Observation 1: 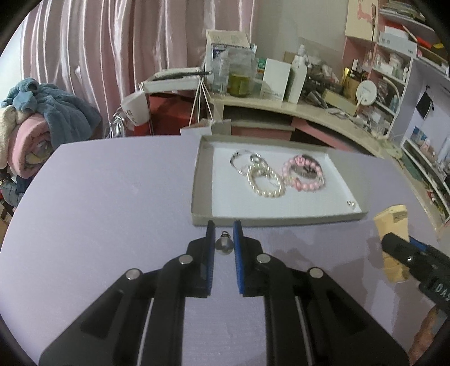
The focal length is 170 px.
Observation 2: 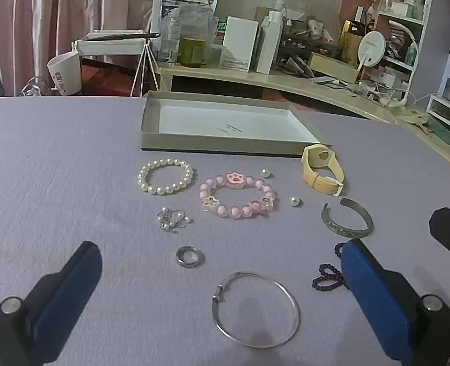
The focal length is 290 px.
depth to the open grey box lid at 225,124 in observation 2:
20 in
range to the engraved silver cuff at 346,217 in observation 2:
13 in
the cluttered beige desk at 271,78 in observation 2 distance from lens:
38 in
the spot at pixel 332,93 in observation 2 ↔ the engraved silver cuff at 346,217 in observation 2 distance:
30 in
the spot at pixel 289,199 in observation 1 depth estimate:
10 in
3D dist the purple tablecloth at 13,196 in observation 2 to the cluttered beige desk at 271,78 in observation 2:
35 in
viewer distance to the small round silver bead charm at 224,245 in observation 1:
4 in
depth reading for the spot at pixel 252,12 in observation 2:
45 in
